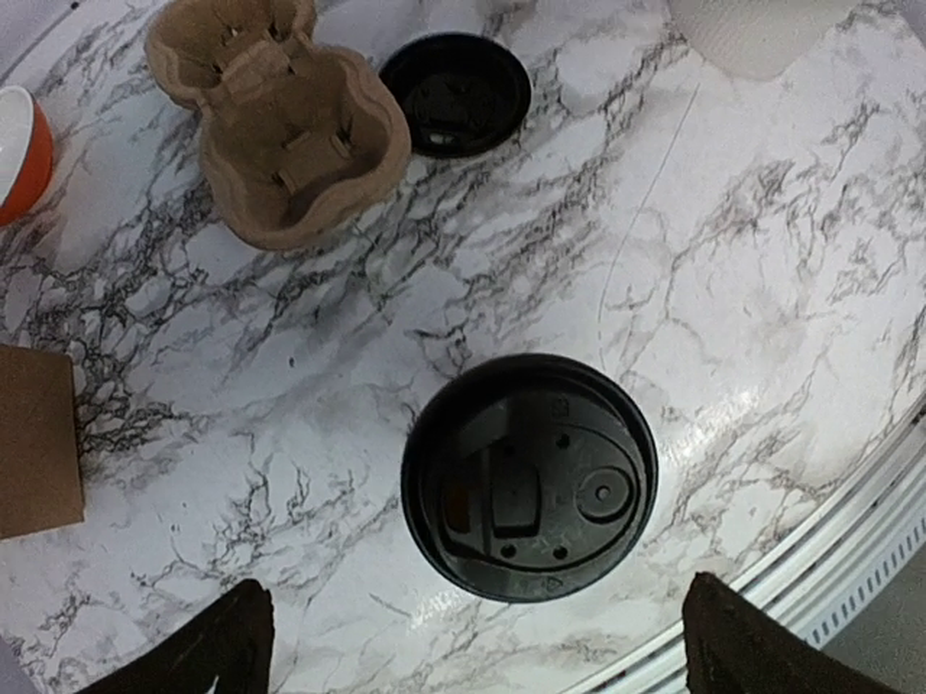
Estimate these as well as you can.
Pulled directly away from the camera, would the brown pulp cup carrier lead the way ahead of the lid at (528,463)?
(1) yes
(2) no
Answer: 1
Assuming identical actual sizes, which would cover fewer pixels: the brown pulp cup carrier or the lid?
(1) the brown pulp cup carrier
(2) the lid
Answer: 1
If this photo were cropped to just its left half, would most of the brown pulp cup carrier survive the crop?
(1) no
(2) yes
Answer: 2
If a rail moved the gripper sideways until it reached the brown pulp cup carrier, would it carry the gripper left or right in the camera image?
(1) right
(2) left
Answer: 2
